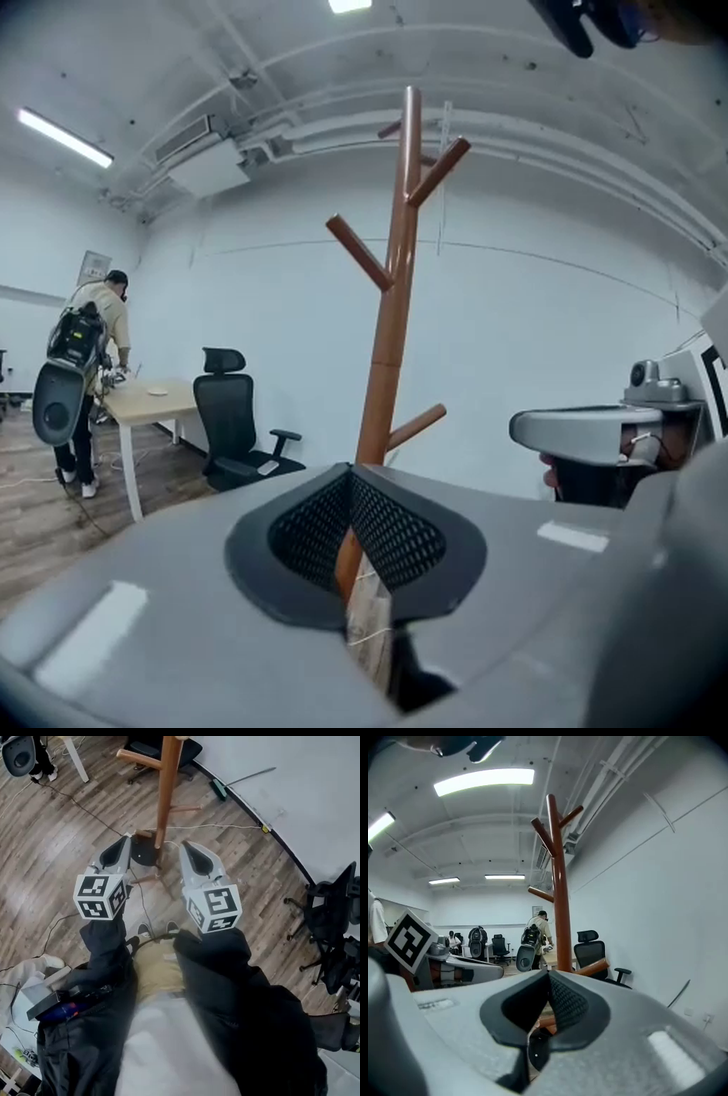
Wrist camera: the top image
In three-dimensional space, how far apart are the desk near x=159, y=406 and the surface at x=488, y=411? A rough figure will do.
~2.1 m.

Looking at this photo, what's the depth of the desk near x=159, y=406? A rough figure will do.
~1.0 m.

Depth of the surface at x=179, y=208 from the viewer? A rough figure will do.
~2.0 m.

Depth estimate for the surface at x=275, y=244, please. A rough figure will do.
~1.7 m.

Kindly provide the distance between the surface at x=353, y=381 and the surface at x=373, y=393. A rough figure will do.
~1.3 m.

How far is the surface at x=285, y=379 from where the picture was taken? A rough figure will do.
~1.6 m.

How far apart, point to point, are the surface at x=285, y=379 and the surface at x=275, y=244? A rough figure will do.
~1.2 m.

